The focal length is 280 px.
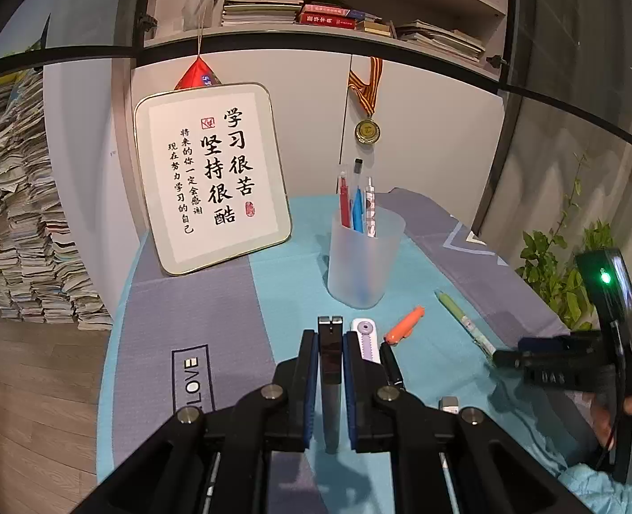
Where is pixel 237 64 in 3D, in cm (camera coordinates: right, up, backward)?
(-18.0, 42.4, -47.7)

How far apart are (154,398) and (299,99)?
62.2 cm

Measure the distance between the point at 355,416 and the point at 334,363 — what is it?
0.046 m

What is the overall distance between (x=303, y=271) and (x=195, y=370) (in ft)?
0.595

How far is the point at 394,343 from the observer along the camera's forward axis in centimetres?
25.8

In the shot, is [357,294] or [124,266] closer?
[357,294]

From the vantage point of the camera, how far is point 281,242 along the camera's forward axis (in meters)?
0.392

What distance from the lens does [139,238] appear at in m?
0.610

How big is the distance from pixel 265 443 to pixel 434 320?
27.3cm

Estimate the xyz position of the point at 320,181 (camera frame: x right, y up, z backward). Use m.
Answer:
(0.011, 0.197, -0.700)

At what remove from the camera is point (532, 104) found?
58.1 cm

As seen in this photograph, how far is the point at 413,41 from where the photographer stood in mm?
601

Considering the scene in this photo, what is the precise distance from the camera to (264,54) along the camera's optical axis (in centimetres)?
47.8

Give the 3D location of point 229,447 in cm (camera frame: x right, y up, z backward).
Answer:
(-2.3, -4.7, -5.3)

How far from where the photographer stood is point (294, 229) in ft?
1.413

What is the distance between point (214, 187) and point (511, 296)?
17.45 inches

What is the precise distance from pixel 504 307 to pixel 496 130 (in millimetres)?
694

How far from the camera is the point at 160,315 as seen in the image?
26.8 cm

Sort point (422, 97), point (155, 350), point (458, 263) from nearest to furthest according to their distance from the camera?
1. point (155, 350)
2. point (458, 263)
3. point (422, 97)

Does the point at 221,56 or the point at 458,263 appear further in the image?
the point at 221,56

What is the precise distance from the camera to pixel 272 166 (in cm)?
36.7

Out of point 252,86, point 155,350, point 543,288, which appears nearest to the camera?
point 155,350

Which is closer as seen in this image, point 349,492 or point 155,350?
point 349,492
